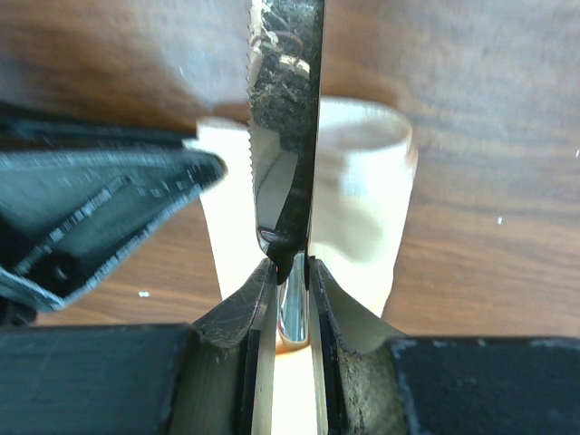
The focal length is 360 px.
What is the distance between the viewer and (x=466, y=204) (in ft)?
0.499

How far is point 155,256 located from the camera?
8.07 inches

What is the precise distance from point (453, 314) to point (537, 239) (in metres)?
0.062

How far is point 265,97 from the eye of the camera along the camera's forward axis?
0.094 meters

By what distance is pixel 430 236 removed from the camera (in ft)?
0.545

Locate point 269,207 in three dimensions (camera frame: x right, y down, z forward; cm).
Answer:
(-0.9, -0.5, 11.8)

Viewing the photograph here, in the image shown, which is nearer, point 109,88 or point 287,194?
point 287,194

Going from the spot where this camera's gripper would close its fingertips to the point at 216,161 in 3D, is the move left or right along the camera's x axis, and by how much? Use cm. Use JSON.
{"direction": "left", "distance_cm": 3.1}

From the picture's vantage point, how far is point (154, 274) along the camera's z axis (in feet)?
0.708

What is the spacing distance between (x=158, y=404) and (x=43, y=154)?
0.365ft

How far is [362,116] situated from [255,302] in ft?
0.252

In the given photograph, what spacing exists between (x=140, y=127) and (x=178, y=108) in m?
0.021

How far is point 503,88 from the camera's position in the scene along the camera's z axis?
0.121m

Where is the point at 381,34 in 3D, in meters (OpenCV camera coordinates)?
(0.028, -0.062, 0.117)

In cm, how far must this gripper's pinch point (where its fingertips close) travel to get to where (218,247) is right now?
4.8

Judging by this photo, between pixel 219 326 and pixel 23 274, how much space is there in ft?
0.293

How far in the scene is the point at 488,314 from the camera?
0.194 m

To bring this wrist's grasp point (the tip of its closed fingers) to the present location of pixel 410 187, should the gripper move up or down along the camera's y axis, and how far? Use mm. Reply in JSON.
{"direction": "up", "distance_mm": 33}

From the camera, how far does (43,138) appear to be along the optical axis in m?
0.116

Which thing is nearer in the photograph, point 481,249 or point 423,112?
point 423,112

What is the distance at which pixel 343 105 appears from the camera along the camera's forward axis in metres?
0.130

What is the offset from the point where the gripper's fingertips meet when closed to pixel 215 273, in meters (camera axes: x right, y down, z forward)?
(-0.046, 0.011, 0.057)

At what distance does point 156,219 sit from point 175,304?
0.107m

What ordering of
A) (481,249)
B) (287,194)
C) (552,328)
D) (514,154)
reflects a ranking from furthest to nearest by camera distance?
(552,328) → (481,249) → (514,154) → (287,194)

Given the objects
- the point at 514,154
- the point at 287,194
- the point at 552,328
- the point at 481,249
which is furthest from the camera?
the point at 552,328

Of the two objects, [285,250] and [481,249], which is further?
[481,249]

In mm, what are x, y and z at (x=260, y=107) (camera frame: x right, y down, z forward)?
(-10, -31, 96)
